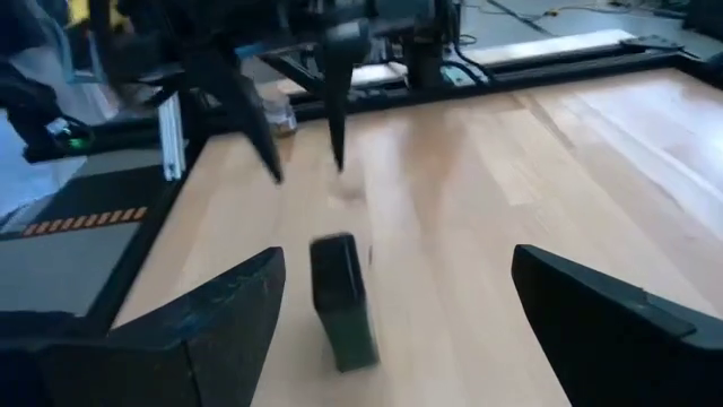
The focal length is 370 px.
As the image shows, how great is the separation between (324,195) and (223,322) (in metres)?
0.35

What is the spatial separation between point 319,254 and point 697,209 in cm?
34.4

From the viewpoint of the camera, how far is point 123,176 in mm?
504

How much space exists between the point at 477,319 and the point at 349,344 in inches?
4.08

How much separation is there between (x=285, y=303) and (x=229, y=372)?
9.62 inches

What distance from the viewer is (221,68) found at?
0.19 meters

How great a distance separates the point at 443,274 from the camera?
1.021ft

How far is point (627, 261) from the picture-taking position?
29.6 cm

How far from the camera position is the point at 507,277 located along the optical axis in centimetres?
30.0

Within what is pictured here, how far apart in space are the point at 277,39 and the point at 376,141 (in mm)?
298

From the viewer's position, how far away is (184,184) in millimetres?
476

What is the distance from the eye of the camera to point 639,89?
0.50 meters

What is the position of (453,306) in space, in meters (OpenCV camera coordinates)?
(0.072, 0.080, 0.286)

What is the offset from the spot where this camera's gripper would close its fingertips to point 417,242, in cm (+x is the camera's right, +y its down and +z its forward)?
(4.2, 1.7, 23.3)

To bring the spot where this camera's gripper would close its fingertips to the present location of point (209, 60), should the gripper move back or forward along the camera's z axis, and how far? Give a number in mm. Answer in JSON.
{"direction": "forward", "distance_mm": 84}

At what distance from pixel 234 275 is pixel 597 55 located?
681 mm

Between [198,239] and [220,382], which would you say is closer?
[220,382]

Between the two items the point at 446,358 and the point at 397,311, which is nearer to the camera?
the point at 446,358

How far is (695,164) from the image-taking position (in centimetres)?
37.3

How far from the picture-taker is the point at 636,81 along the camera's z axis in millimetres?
522

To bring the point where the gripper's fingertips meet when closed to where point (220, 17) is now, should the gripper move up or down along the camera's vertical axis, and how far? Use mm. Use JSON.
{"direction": "up", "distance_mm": 113}

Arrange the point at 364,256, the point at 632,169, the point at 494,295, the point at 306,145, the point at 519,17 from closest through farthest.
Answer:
the point at 494,295 → the point at 364,256 → the point at 632,169 → the point at 306,145 → the point at 519,17

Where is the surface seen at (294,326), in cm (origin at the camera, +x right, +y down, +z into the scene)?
(-5.3, 9.7, 29.1)

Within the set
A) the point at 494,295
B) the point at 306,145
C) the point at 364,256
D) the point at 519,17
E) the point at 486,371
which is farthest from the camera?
the point at 519,17

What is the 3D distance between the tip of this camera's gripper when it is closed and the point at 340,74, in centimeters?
13.5

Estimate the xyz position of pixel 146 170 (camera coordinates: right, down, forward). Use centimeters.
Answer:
(-29.9, -4.8, 50.9)

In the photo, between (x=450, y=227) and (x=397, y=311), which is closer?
(x=397, y=311)
